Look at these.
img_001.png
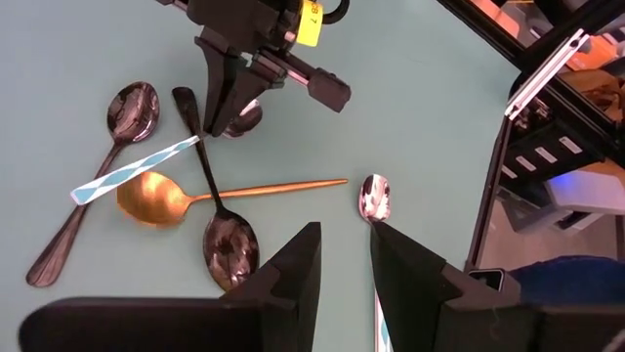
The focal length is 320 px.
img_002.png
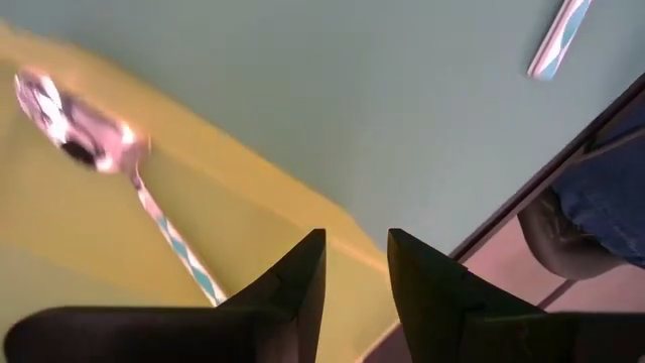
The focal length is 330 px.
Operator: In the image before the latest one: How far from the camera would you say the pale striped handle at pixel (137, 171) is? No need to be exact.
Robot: Approx. 25 cm.
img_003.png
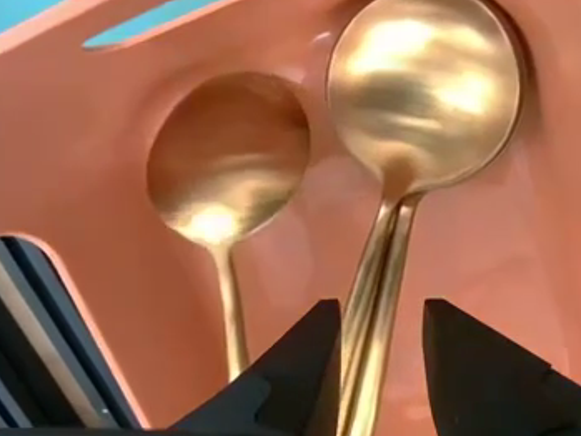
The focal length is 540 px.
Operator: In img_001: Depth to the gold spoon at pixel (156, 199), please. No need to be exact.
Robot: Approx. 24 cm.
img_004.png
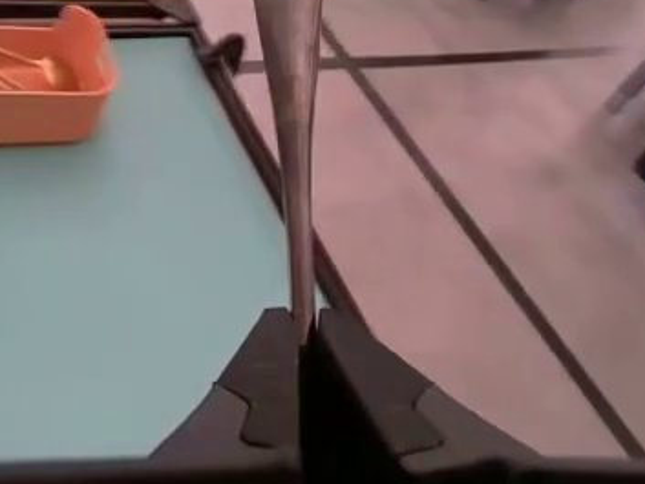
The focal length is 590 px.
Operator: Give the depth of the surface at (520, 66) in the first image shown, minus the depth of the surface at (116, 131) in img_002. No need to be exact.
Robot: 42 cm.
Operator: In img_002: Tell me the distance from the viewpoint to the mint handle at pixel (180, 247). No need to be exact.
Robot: Approx. 18 cm.
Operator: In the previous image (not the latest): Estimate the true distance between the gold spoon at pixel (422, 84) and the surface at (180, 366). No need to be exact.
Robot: Approx. 11 cm.
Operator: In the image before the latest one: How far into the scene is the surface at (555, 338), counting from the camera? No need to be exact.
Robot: Approx. 17 cm.
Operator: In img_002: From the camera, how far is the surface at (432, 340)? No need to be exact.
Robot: Approx. 7 cm.
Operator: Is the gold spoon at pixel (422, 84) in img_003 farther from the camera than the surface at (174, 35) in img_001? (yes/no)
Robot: No.
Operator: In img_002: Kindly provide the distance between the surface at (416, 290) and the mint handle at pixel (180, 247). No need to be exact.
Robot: Approx. 15 cm.
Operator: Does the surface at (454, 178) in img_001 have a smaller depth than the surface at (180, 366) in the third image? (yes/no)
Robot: No.
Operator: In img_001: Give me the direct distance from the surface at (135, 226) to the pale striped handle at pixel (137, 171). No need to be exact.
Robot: Approx. 4 cm.
